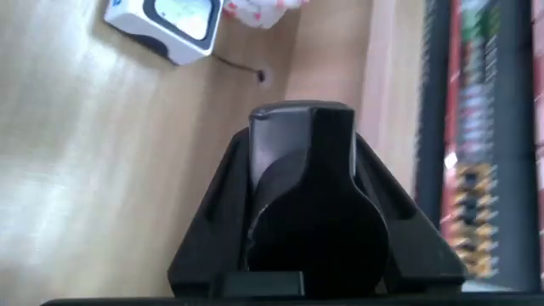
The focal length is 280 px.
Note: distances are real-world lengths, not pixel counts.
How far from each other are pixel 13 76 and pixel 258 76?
36.4 cm

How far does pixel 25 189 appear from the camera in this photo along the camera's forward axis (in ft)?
0.853

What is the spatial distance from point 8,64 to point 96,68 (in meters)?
0.074

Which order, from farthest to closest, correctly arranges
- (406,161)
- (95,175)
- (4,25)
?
(406,161) → (95,175) → (4,25)

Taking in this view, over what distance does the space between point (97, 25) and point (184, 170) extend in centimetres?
20.8

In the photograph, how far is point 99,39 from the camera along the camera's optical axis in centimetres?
30.7

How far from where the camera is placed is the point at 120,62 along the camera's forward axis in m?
0.327

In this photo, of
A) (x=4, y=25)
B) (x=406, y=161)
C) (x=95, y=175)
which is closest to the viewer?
(x=4, y=25)

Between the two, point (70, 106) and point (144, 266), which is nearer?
point (70, 106)

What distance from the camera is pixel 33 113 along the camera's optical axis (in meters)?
0.264

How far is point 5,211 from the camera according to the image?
25.0 cm

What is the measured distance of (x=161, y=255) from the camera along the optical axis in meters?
0.374

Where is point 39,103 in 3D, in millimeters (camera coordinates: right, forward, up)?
(-229, 267, 47)

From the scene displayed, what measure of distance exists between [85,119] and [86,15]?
113 mm

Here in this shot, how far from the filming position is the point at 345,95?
52.6 cm

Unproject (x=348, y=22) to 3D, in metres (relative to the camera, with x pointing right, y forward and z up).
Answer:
(0.161, 0.572, 0.269)

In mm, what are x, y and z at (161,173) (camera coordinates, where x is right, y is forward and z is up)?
(-151, 373, -31)

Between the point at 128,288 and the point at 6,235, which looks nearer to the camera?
the point at 6,235

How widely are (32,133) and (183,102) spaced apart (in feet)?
0.588

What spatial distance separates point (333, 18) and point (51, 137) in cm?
55.1

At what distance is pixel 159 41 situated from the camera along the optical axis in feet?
1.107

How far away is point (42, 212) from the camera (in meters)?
0.271
